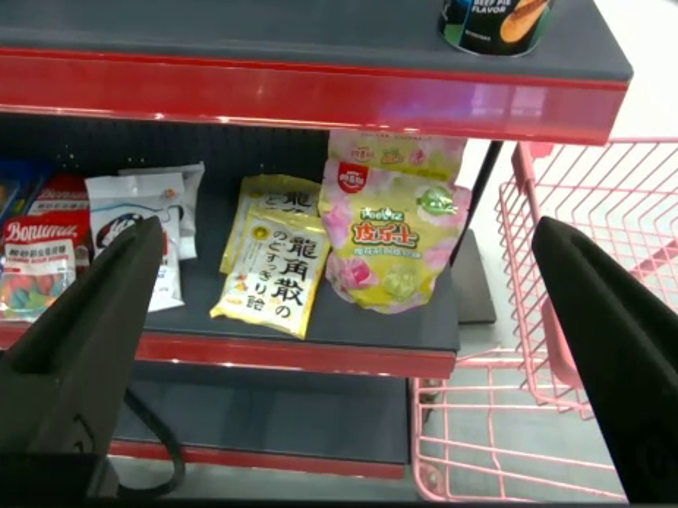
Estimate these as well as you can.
> Between the spot at pixel (396,224) and the spot at pixel (674,27), how far is it in mm? No need to be exact. Format: JSON
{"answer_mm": 2316}
> Is the spot at pixel (396,224) nearer than 1100 mm to the camera or not? Format: JSON
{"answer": true}
> How distant is the spot at pixel (218,378) from the spot at pixel (57,10) in mm? No need to be exact. Format: JSON
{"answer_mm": 812}
> Could you check if the spot at pixel (486,422) is closer to the camera than 1700 mm? Format: JSON
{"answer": true}
> Distance of the spot at pixel (486,422) relative to the spot at pixel (437,15) in mm? No need to be exact. Format: JSON
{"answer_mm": 904}
> When you look at this photo, can you tell me which of the two, the spot at pixel (437,15) or the spot at pixel (674,27), is positioned farther away from the camera that took it? Format: JSON
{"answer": "spot at pixel (674,27)"}
> I need the depth offset of the spot at pixel (218,378) relative to the spot at pixel (466,37), please. (Unit: mm) No need to be exact. Format: JSON
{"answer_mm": 700}
